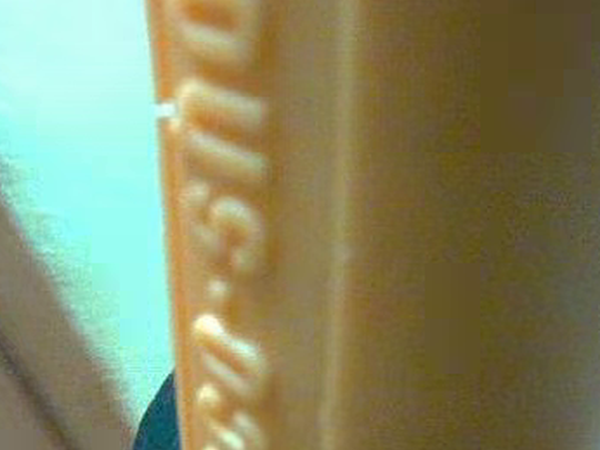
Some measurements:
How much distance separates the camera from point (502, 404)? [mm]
54 millimetres, roughly.
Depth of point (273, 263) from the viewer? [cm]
The camera is 5.6 centimetres from point (273, 263).
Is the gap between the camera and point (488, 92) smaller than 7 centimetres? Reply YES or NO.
YES.
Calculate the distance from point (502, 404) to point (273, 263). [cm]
Approximately 2.1 centimetres.
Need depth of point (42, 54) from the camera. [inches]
13.4 inches.
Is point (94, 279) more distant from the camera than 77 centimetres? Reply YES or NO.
NO.
